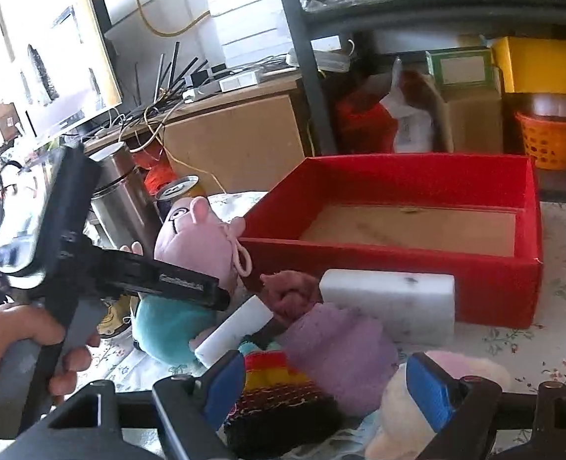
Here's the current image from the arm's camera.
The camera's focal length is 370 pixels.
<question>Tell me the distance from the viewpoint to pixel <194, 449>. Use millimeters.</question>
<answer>The estimated depth of pixel <194, 449> from the camera is 58 millimeters.</answer>
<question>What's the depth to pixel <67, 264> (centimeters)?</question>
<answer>In this image, the depth of pixel <67, 264> is roughly 19.9 centimeters.</answer>
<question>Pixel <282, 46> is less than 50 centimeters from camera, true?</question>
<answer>no</answer>
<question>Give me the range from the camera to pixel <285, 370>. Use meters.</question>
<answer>The distance between the lens and pixel <285, 370> is 0.210 meters.</answer>
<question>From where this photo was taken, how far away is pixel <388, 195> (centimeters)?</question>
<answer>Pixel <388, 195> appears at a camera distance of 43.9 centimeters.</answer>
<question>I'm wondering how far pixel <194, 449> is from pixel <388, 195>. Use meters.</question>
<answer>From pixel <388, 195> to pixel <194, 449> it is 0.417 meters.</answer>
